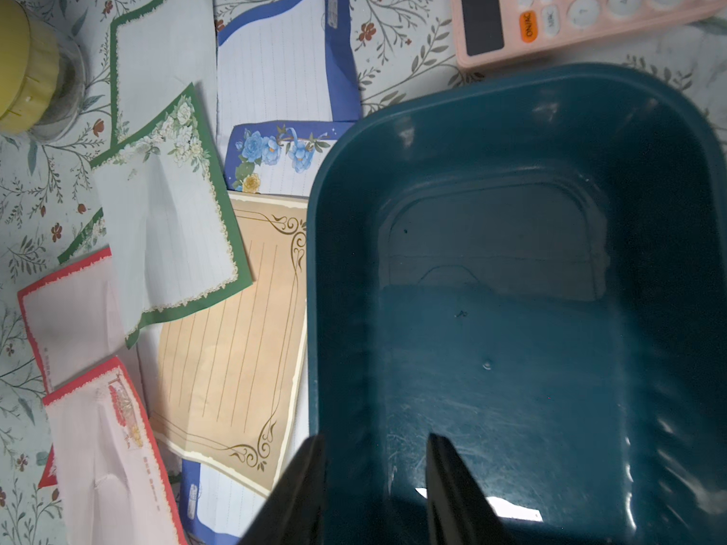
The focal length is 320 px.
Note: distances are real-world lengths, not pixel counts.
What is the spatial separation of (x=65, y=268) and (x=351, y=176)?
0.32 metres

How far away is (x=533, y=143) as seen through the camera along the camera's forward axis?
0.553ft

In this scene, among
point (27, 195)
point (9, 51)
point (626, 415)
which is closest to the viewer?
point (626, 415)

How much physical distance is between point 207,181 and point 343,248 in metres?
0.15

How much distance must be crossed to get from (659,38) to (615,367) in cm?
17.0

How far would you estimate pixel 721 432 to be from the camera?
0.362 feet

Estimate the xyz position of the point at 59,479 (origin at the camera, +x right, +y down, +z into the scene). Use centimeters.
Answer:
(-26.7, 17.1, 29.8)

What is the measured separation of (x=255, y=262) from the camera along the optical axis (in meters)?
0.24

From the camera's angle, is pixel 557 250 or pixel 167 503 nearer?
pixel 557 250

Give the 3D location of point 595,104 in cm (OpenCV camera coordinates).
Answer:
(10.4, -7.0, 13.7)

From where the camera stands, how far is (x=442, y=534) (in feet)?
0.24

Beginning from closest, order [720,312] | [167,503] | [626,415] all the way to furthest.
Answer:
[720,312] → [626,415] → [167,503]

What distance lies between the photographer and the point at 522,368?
6.96 inches

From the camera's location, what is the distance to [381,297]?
20.5cm

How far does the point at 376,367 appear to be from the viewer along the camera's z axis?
0.20m

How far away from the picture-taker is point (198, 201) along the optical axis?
0.27 m

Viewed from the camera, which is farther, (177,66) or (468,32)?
(177,66)

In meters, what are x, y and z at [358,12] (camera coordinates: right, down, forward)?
(-0.003, -0.175, 0.231)

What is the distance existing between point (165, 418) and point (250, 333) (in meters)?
0.10

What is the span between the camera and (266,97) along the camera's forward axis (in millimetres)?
250

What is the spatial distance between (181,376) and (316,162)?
7.22 inches

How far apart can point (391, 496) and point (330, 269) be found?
0.445 feet
